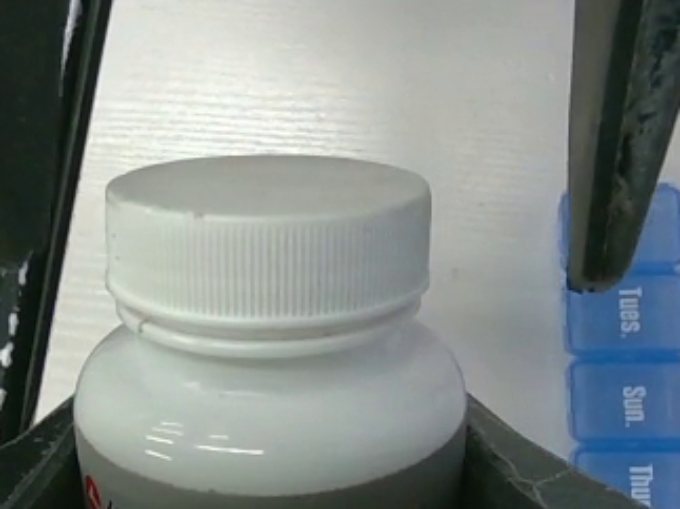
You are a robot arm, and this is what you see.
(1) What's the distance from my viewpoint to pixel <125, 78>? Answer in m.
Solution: I'd say 0.33 m.
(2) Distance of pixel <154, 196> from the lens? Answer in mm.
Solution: Maybe 89 mm.
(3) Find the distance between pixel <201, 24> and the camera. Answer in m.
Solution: The camera is 0.33 m from pixel <201, 24>.
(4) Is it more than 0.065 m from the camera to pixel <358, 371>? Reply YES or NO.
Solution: YES
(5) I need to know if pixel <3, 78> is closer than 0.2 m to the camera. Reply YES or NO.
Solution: YES
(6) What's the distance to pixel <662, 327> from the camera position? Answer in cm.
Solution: Looks like 27 cm.
